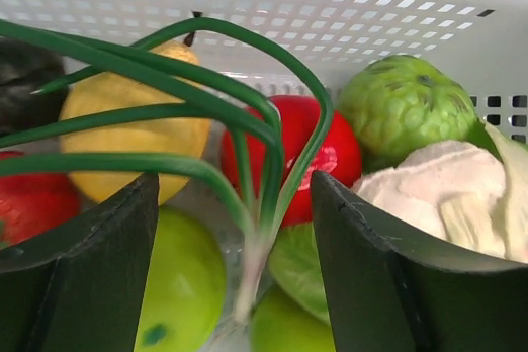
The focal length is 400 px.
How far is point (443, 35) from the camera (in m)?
0.213
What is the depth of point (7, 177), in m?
0.181
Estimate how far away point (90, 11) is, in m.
0.183
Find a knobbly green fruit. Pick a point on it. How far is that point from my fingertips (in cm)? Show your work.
Where the fingertips would meet: pixel (234, 177), depth ≈ 14.9 cm
Knobbly green fruit: pixel (402, 106), depth ≈ 19.9 cm
Forward = object depth - fingertip depth = 19.9 - 14.9 = 5.0 cm
Right of the fingertips ≈ 8.4 cm
Down from the fingertips ≈ -3.0 cm
Total distance = √(forward² + right² + down²) = √(5.0² + 8.4² + (-3.0)²) = 10.2 cm
